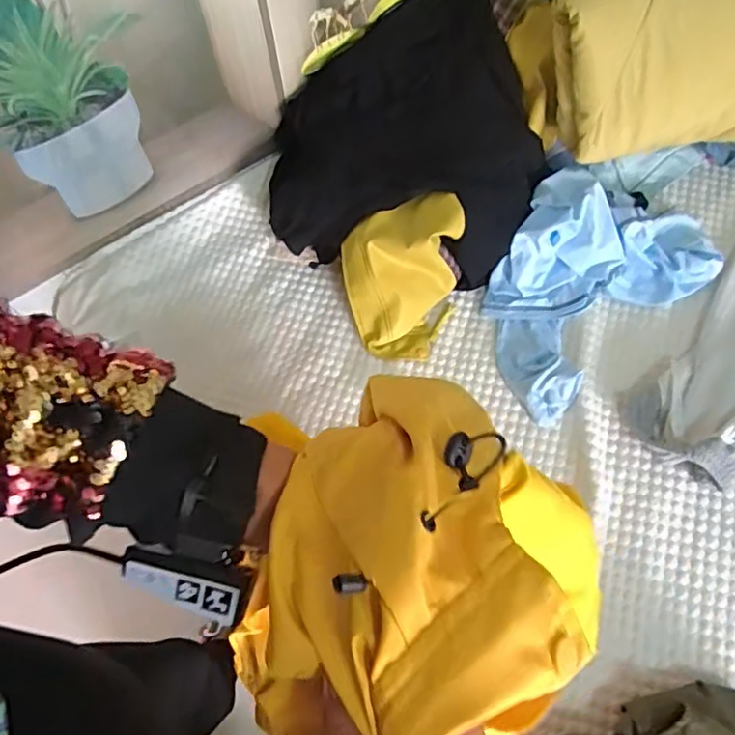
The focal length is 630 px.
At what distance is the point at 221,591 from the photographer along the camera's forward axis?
1.088 feet

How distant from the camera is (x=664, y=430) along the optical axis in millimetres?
911

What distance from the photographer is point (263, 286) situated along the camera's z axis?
1079 mm

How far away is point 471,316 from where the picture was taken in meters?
1.036

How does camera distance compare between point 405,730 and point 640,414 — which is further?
point 640,414

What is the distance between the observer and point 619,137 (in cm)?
93.6

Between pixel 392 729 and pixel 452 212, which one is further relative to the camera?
pixel 452 212

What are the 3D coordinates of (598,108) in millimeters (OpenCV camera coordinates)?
(323, -363, 896)

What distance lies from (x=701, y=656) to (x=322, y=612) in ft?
2.388

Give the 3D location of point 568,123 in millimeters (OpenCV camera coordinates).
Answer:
(298, -364, 951)

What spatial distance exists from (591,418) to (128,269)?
77.9 centimetres

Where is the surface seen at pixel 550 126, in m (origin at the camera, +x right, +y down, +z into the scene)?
(0.302, -0.401, 1.060)

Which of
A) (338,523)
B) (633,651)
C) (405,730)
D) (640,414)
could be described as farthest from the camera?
(640,414)

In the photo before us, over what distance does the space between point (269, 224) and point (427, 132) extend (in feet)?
1.000

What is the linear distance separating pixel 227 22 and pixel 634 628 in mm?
998

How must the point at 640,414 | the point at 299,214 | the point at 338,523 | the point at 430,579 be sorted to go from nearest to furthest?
1. the point at 430,579
2. the point at 338,523
3. the point at 640,414
4. the point at 299,214

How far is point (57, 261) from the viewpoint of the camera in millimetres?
1017

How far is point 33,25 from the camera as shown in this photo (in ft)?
2.488

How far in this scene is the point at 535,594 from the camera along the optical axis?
0.259 meters

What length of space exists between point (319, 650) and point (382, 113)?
0.958 m

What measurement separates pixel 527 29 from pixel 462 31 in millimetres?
113

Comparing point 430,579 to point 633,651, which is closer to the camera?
point 430,579

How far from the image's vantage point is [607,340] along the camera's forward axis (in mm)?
989
